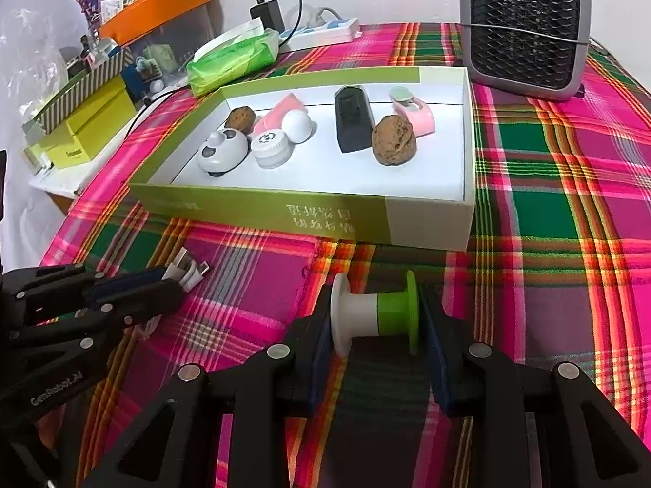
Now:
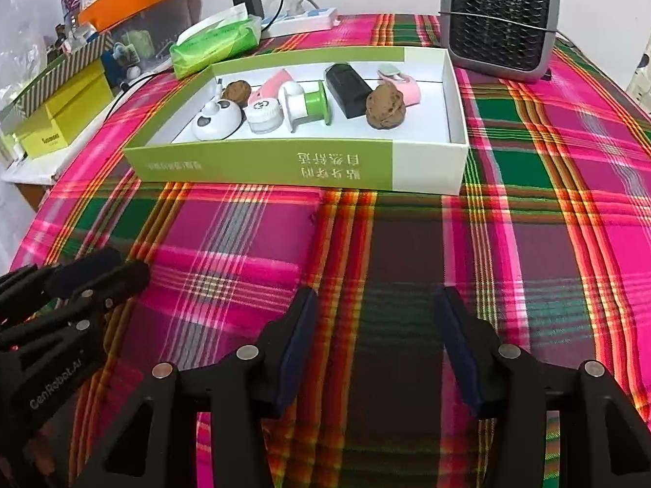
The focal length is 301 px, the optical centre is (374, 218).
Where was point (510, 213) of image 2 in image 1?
[523, 273]
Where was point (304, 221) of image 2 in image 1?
[296, 275]
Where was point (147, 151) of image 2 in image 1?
[147, 188]
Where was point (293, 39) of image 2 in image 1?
[312, 54]
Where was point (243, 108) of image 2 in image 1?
[249, 138]
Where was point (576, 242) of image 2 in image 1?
[596, 308]
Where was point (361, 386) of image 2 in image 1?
[334, 456]
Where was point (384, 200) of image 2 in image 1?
[382, 255]
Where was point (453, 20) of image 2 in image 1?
[474, 33]
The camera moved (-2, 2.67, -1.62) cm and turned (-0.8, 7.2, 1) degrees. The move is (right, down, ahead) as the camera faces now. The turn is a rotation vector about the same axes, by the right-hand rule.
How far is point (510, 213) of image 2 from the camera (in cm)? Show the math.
Match in image 1: (523, 273)
Lens distortion: too large to triangulate
Depth ≈ 15.6 cm
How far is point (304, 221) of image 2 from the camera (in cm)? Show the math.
Match in image 1: (296, 275)
Lens distortion: small
Corrected for the turn = (296, 275) rotated by (0.8, -7.2, -1) degrees = (255, 275)
Shift in y = 275 - 221 = 54 px
Pixels from centre = 275 - 218 = 57 px
Depth = (focal length × move down - pixels from centre × move ahead) / shift = (301 × 2.67 - 57 × (-1.62)) / 54 = (803.67 - (-92.34)) / 54 = 896.01 / 54 = 16.6 cm
